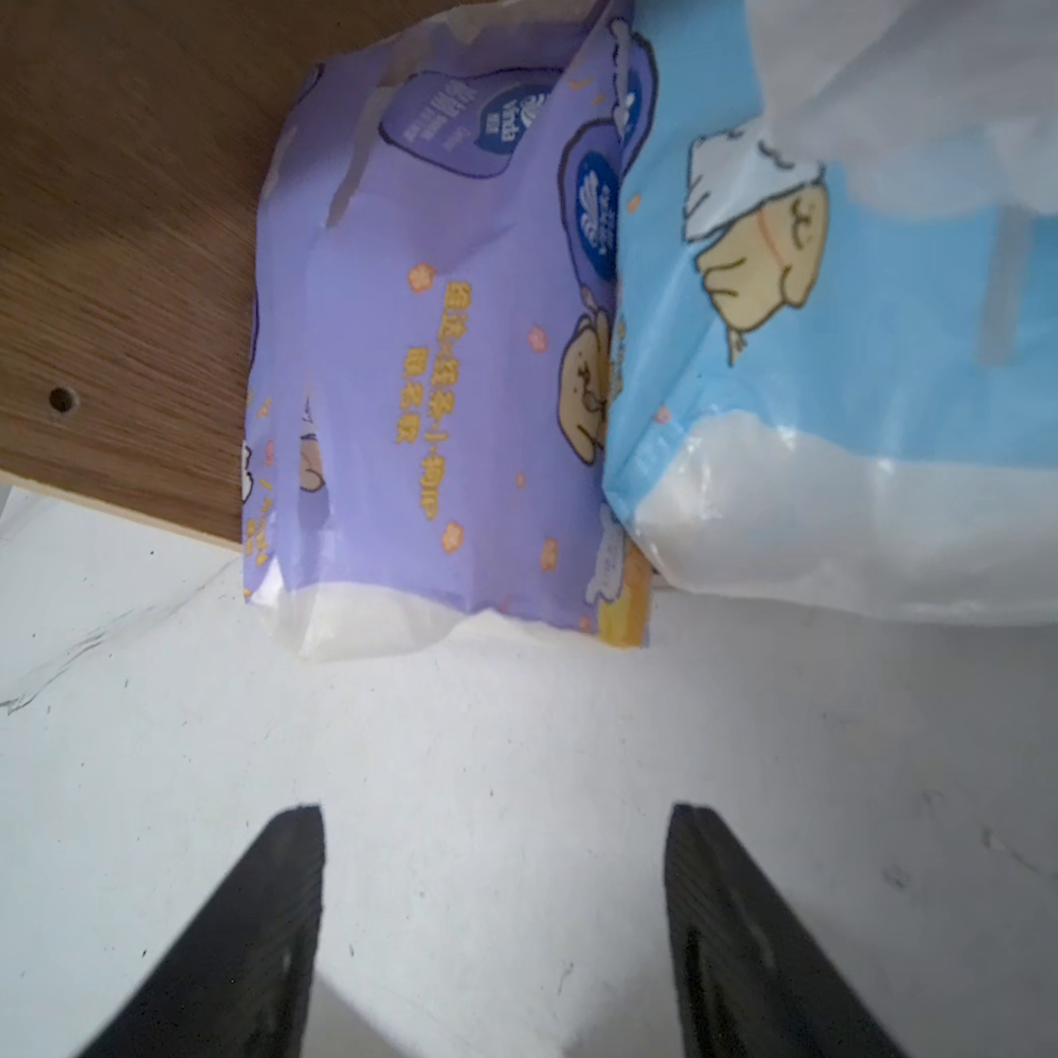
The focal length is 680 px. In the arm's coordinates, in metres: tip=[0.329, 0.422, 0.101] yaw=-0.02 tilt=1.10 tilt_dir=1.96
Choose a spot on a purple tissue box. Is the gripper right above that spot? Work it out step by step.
Purple tissue box: at (442, 355)
Spot straight below the gripper: (729, 848)
Offset right in the image ≈ -0.016 m
Offset up in the image ≈ 0.084 m
Image right, in the arm's axes = (cos(yaw), sin(yaw)) = (cos(-0.02), sin(-0.02)) = (1.000, -0.020)
Image up, in the arm's axes = (-sin(yaw), cos(yaw)) = (0.020, 1.000)
Move = offset right · image right + offset up · image up = -0.016 · (1.000, -0.020) + 0.084 · (0.020, 1.000) = (-0.014, 0.084) m
Goal = tip + move = (0.329, 0.422) + (-0.014, 0.084) = (0.315, 0.506) m
Length of the move = √((-0.014)² + 0.084²) = 0.085 m
Lined up (within 0.02 m)? 0.085 ≥ 0.02, so no
